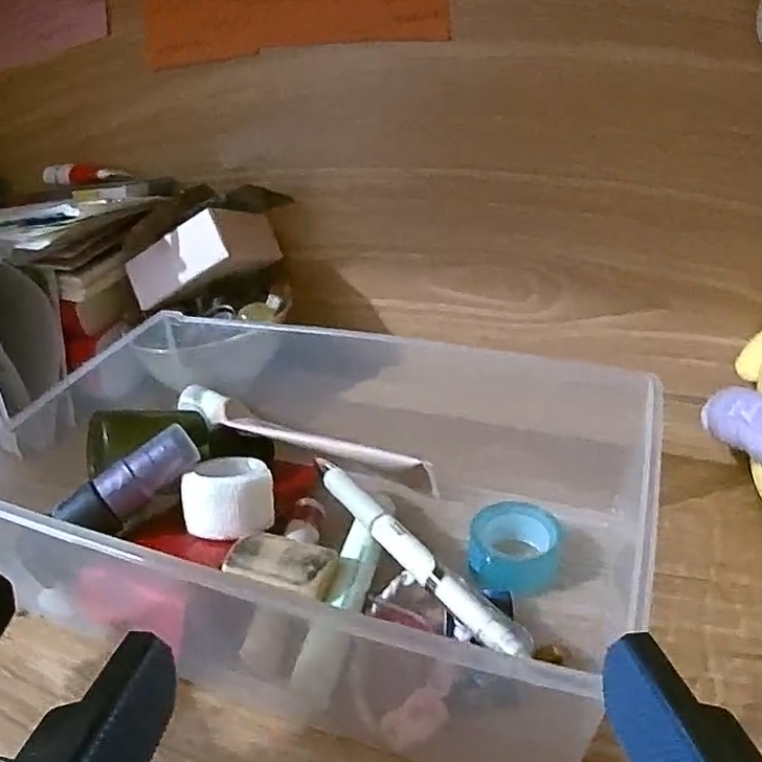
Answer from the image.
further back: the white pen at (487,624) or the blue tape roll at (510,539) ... blue tape roll
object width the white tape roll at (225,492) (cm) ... 3.9
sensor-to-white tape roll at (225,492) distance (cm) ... 25.5
